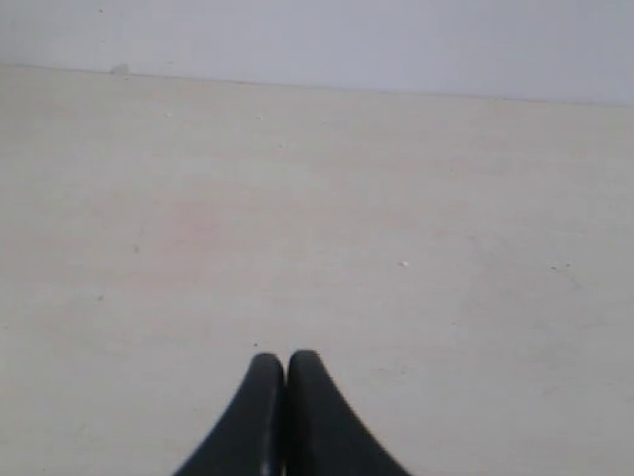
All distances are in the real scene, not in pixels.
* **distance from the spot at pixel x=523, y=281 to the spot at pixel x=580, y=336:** 2 inches
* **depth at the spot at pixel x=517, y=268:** 18 inches
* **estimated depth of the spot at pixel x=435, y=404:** 13 inches
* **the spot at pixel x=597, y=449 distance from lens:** 13 inches
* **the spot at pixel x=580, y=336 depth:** 16 inches
